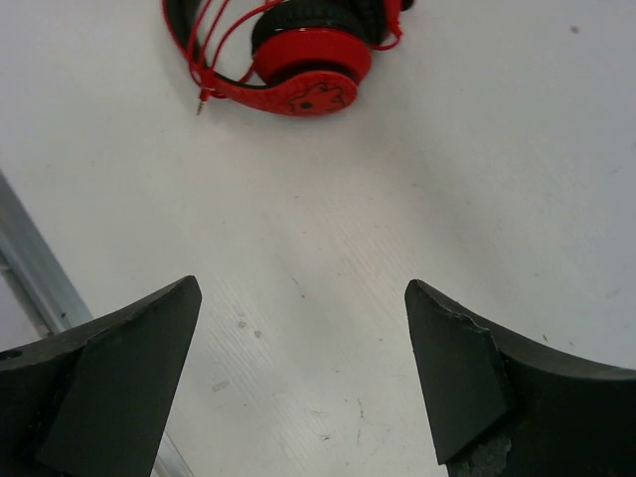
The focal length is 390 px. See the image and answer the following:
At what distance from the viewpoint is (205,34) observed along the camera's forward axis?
1.112ft

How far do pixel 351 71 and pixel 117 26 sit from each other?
0.728 feet

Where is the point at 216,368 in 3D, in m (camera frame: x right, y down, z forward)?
(-0.084, 0.102, 0.318)

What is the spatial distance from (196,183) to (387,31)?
0.19 metres

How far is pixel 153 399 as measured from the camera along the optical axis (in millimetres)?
109

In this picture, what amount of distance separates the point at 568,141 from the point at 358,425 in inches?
11.76

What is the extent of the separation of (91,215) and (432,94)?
1.014 ft

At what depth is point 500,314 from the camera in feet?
1.05

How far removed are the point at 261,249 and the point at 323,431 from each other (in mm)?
157

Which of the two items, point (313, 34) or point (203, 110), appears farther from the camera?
point (203, 110)

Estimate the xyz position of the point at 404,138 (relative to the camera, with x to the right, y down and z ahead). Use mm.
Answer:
(74, -90, 332)

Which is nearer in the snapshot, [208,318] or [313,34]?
[313,34]

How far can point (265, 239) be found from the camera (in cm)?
32.6

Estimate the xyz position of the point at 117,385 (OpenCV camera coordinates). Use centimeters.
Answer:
(-4.6, 3.2, 8.8)

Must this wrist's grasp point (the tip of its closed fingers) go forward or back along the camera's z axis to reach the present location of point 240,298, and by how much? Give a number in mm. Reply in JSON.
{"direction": "forward", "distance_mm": 173}

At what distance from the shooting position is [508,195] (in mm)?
328

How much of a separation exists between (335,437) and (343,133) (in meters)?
0.25

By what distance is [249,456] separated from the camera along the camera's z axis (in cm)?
31.3

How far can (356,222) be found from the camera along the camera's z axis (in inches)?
12.86

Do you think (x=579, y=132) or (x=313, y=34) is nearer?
(x=313, y=34)

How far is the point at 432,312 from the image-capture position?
0.388ft

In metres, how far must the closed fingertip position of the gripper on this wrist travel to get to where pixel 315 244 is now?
0.18

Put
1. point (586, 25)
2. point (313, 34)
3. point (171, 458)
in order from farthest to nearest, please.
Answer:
point (586, 25), point (171, 458), point (313, 34)

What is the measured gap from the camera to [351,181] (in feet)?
1.08

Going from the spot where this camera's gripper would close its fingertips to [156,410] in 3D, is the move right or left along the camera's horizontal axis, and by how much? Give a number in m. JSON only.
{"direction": "left", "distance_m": 0.040}

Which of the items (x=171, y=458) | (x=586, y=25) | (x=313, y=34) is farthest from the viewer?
(x=586, y=25)

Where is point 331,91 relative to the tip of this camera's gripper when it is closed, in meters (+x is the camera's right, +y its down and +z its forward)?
(0.016, -0.127, 0.132)
